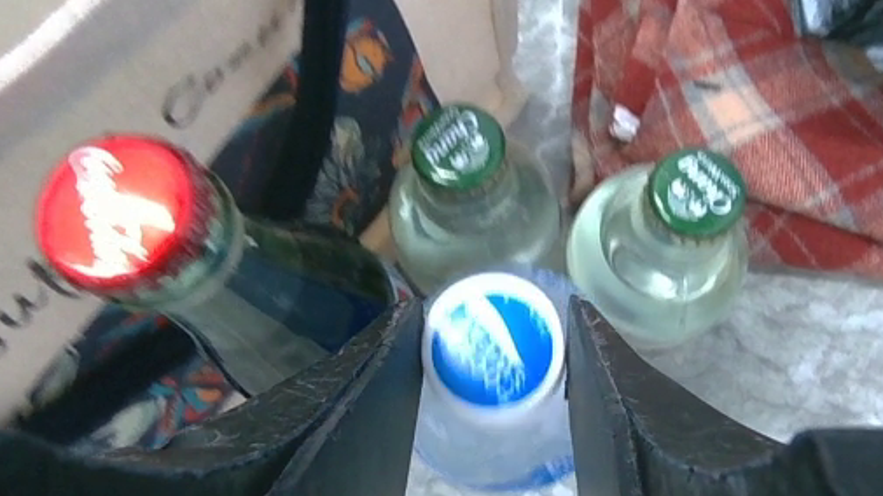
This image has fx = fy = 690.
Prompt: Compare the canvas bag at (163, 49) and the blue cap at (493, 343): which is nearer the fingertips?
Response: The blue cap

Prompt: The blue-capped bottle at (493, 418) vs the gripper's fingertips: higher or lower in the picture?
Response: Lower

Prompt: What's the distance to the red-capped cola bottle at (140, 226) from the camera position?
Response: 4.2 inches

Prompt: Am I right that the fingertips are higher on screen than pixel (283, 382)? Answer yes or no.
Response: Yes

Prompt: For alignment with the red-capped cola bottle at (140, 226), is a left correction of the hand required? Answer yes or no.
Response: Yes

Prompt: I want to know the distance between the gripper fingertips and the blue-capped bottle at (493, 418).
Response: 0.9 inches

